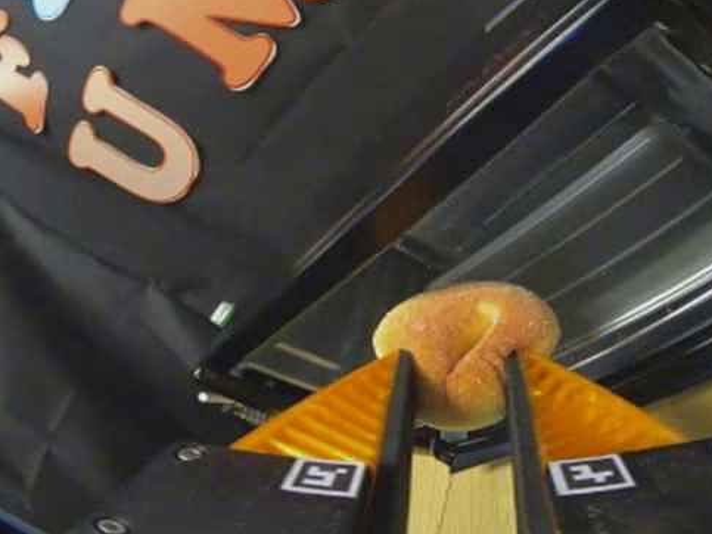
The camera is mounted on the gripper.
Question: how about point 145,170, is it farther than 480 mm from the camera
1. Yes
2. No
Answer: 1

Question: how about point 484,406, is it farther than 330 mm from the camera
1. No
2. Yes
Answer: 1

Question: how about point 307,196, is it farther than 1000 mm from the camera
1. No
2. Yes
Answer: 1

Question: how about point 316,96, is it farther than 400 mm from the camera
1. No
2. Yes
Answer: 2

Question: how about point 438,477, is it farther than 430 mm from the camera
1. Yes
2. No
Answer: 2

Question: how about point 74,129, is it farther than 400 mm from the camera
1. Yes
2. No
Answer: 1

